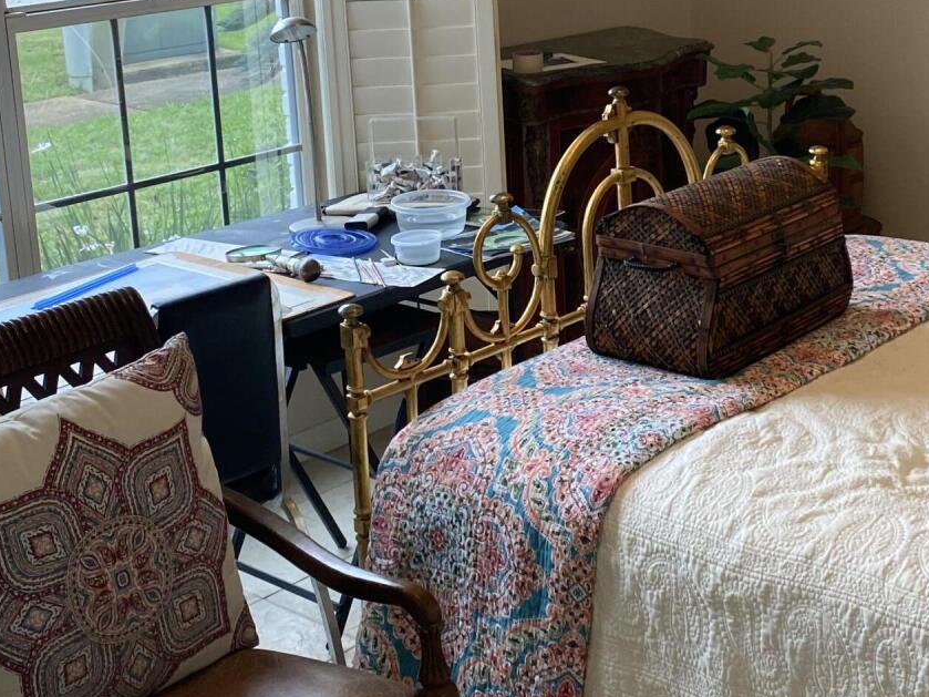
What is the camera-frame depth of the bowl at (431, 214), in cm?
332.0
